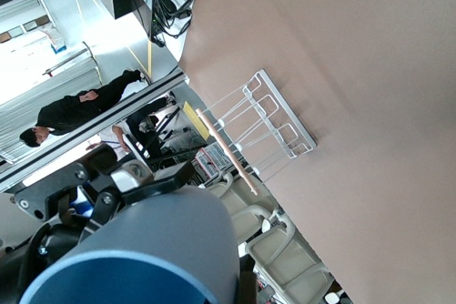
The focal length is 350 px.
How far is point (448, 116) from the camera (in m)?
0.509
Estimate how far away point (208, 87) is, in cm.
114.2
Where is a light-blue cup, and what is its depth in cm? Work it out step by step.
Pixel: (164, 257)
Opposite edges: (37, 279), (237, 281)
Apparent span = sqrt((237 - 37)**2 + (281 - 279)**2) = 200 px
Real span ~ 7.2 cm
Distance from the camera = focal length * real span / apparent span = 350 * 7.2 / 200 = 12.6 cm
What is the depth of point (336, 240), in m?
1.039
